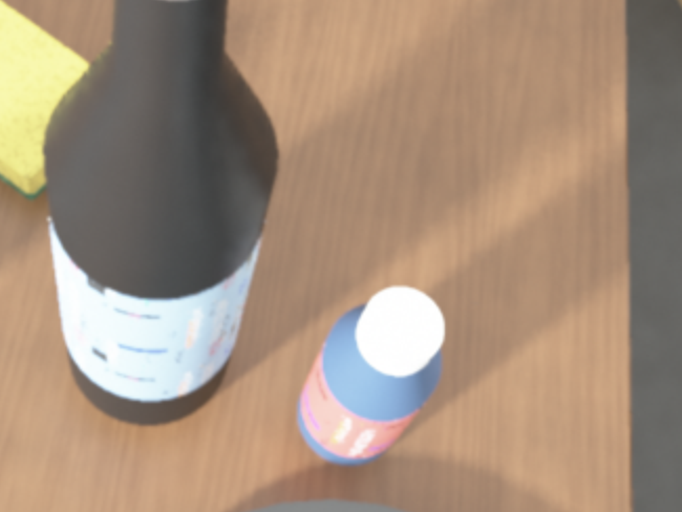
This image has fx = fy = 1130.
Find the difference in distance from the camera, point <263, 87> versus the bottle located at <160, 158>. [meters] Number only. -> 0.278
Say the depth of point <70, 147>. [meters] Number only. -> 0.333
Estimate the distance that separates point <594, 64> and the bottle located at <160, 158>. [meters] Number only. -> 0.384
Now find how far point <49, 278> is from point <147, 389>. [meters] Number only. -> 0.102
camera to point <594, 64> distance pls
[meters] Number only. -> 0.640
